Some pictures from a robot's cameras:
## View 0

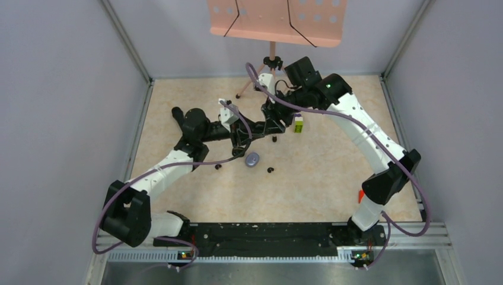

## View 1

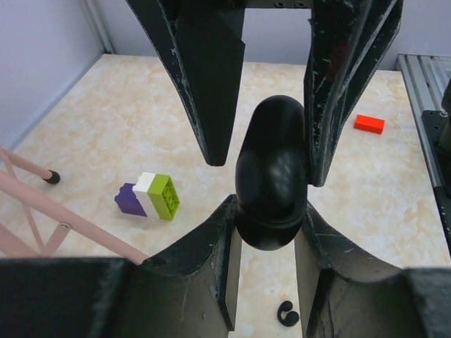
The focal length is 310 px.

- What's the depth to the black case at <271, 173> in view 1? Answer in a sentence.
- That's 0.103m.
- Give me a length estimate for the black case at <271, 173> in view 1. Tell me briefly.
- Around 0.062m long.
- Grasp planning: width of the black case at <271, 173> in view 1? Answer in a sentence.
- That'd be about 0.026m.
